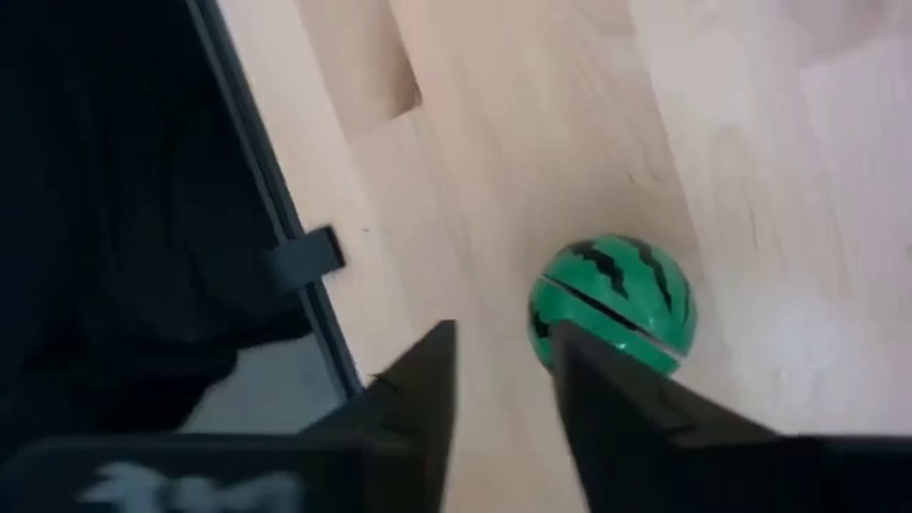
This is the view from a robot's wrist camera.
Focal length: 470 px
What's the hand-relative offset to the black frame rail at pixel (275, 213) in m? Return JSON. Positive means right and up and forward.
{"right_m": -0.090, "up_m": 0.001, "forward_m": 0.106}
